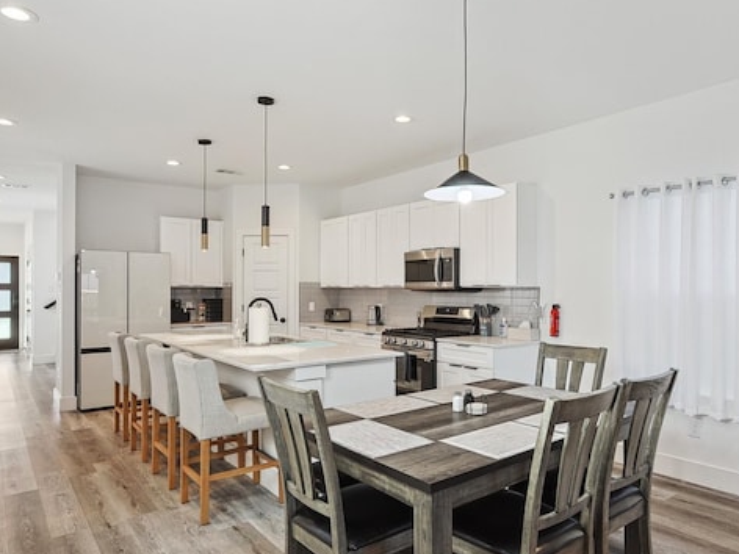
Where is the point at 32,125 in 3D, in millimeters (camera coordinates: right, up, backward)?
(-2749, 1231, -4720)

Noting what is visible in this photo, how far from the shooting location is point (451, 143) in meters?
5.00

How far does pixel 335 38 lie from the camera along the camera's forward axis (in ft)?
9.84

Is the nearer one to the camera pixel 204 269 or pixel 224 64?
pixel 224 64

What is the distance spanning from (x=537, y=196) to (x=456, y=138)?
35.1 inches

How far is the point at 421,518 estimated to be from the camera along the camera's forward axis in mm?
1657

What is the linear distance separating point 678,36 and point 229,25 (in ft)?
7.80

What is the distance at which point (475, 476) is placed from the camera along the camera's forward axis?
1733mm

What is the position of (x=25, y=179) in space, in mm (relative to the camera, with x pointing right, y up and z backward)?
(-4203, 1192, -7062)

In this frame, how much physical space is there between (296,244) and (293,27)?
422 cm

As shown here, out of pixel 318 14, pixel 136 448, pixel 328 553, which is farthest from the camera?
pixel 136 448

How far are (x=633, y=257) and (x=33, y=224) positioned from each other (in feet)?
33.0

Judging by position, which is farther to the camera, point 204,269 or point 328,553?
point 204,269

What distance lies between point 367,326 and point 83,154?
345 cm

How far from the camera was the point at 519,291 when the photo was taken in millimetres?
4854

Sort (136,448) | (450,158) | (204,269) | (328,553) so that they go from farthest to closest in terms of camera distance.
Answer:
(204,269) > (450,158) > (136,448) > (328,553)

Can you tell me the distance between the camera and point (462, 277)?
502cm

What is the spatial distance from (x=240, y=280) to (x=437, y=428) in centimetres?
526

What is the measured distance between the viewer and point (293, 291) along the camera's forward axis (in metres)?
7.01

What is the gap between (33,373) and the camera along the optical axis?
8.74m

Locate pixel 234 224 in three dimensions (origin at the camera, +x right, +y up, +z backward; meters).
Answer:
(-1.71, 0.66, -7.11)

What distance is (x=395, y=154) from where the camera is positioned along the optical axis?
5.44 meters

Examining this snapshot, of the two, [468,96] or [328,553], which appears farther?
[468,96]
